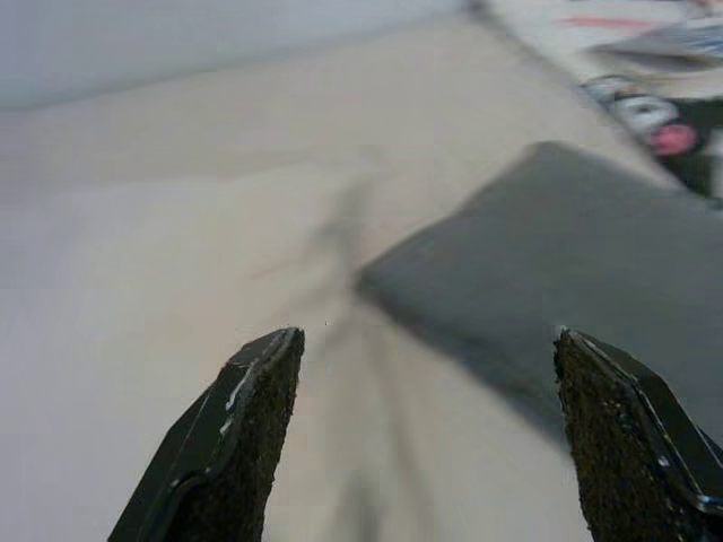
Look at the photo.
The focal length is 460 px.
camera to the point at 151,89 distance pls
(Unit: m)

It's about 0.791 m away.

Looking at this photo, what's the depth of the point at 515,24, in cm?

Estimated at 83.0 cm.

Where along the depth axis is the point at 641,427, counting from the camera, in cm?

Roughly 7.4 cm from the viewpoint.

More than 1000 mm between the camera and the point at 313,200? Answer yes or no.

no

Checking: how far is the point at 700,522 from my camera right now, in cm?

Around 6.5 cm.

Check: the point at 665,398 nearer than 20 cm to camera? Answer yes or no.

yes

